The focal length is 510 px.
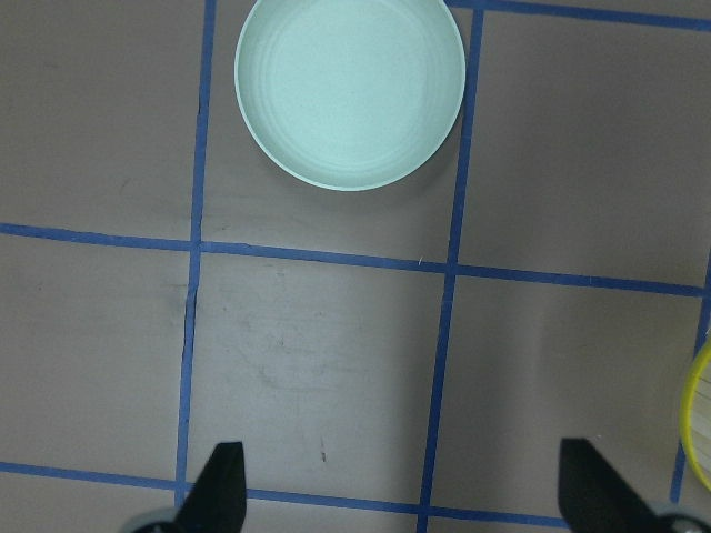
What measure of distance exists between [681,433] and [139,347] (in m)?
0.530

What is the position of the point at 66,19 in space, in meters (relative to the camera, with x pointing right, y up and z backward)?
(-0.272, 0.228, -0.472)

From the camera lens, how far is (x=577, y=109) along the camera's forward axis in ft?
1.543

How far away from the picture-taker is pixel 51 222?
489 mm

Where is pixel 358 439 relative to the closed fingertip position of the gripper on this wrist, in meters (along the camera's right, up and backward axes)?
(-0.014, -0.111, -0.342)

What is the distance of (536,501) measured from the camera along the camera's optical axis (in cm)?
50.3

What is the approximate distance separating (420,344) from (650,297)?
221 millimetres

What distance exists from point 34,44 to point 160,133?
14.2cm

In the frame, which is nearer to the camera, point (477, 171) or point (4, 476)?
point (477, 171)

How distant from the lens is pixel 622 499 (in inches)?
4.50

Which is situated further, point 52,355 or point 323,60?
point 52,355

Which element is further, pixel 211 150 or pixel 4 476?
pixel 4 476

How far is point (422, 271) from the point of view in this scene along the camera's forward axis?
0.486m

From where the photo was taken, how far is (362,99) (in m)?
0.470

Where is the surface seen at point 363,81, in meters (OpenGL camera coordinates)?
(0.003, 0.168, -0.468)

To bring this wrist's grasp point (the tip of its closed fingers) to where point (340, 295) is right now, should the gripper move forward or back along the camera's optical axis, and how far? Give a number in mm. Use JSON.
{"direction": "forward", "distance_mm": 330}

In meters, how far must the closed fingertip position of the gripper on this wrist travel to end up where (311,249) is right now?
0.339

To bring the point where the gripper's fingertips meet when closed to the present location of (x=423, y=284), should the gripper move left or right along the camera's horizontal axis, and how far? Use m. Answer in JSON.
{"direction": "right", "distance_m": 0.048}

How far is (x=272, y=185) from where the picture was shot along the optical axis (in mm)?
482

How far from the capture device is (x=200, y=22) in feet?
1.540

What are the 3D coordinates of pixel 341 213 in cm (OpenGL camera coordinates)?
(-1.8, 4.9, -48.3)

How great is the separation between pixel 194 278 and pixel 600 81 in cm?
41.8

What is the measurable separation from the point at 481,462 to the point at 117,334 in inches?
14.78

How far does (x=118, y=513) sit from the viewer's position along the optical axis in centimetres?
51.4

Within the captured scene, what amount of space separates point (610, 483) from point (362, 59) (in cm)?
42.4
